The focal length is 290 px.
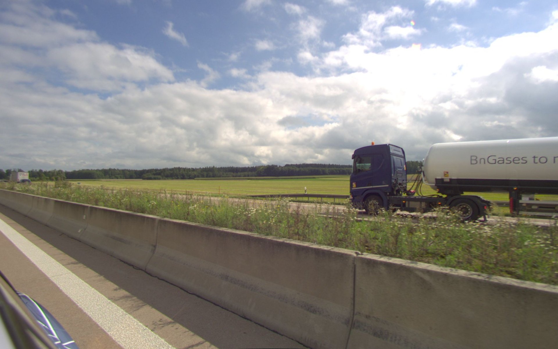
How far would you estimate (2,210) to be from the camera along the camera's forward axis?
47.2 feet

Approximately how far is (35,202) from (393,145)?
15.3 m

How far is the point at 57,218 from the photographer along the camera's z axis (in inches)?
352

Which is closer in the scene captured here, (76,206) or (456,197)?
(76,206)

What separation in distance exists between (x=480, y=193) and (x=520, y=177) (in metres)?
1.46

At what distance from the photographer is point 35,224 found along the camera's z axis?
9.74 meters

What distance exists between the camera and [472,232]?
323 cm

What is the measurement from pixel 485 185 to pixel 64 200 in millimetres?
15294

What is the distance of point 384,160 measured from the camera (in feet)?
45.4

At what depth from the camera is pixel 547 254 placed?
232 centimetres

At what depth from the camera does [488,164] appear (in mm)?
11348

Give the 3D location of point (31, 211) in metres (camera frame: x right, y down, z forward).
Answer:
(-9.61, 1.47, 11.45)

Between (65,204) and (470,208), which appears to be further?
(470,208)

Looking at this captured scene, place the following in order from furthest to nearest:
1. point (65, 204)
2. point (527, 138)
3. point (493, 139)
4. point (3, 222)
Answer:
point (493, 139)
point (527, 138)
point (3, 222)
point (65, 204)

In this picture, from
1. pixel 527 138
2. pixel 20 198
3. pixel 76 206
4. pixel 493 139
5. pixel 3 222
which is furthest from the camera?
pixel 20 198

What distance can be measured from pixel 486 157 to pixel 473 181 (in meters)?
2.31

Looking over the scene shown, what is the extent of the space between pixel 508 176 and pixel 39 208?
1765 centimetres

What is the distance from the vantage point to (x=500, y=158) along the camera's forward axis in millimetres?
11110

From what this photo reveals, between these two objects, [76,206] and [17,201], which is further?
[17,201]

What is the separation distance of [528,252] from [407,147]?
12.0m

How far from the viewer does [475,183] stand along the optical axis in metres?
13.3

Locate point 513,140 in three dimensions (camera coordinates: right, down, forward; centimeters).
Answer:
(926, -126, 1122)

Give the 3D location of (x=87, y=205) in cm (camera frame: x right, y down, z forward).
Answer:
(-474, 78, 733)
